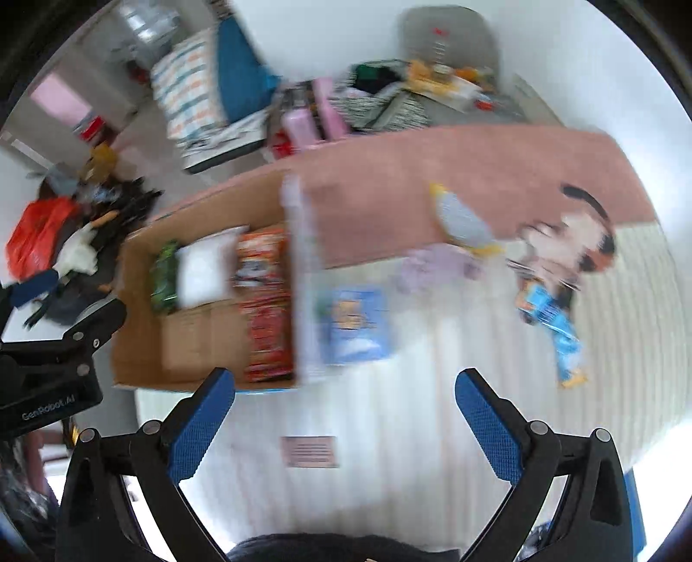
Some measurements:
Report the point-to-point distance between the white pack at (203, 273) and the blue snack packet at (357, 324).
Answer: ~229 mm
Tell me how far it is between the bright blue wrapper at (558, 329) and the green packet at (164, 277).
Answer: ~585 mm
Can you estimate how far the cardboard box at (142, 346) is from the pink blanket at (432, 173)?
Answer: ~557 mm
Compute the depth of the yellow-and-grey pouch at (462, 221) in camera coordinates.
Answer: ~312 mm
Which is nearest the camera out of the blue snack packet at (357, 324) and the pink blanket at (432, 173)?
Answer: The blue snack packet
